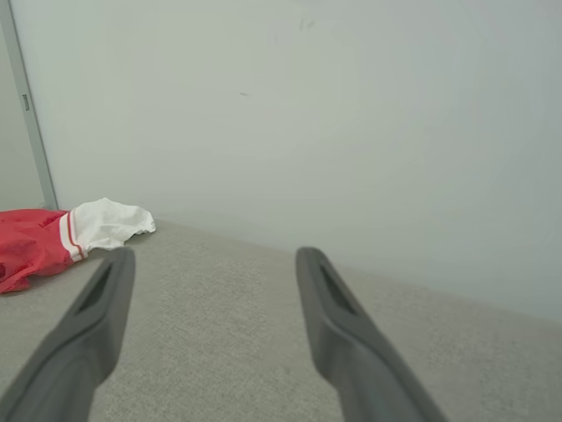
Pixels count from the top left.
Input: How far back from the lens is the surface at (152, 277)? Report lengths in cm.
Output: 40.8 centimeters.
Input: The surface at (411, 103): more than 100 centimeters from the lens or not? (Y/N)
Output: N.
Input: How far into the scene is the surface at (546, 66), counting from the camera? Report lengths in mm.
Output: 480 millimeters.
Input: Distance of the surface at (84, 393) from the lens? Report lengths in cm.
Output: 6.8 centimeters.
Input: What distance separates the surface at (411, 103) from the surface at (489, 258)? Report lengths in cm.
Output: 22.3 centimeters.
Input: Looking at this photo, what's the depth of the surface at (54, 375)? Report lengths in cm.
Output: 6.4 centimeters.
